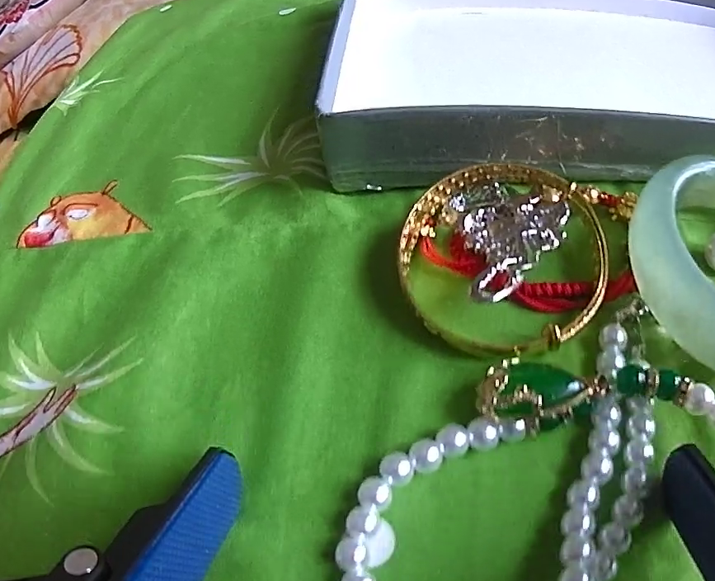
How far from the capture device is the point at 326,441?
12.1 cm

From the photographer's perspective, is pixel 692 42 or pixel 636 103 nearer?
pixel 636 103

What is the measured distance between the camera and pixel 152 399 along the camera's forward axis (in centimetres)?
13.4

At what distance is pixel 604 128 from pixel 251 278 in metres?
0.12

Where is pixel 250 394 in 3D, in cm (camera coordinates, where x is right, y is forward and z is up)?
(-2.9, 13.2, -2.7)

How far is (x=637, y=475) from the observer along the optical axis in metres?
0.10

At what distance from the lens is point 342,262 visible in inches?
6.07

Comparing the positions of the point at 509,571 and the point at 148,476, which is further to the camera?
the point at 148,476

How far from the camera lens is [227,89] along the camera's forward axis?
0.23 meters

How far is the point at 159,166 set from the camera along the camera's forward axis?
0.20 metres

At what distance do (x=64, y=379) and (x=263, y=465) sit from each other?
77mm

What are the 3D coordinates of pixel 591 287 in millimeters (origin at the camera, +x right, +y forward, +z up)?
(66, 133, 1)

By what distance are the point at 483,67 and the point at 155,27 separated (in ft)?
0.83

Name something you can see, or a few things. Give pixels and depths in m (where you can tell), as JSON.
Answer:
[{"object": "green pendant", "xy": [530, 392], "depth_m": 0.111}, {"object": "empty silver box", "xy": [538, 153], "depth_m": 0.154}, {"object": "gold bangle", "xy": [431, 322]}]

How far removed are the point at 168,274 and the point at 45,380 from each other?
0.06m

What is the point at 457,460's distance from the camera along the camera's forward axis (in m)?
0.11

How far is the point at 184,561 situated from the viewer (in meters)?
0.09
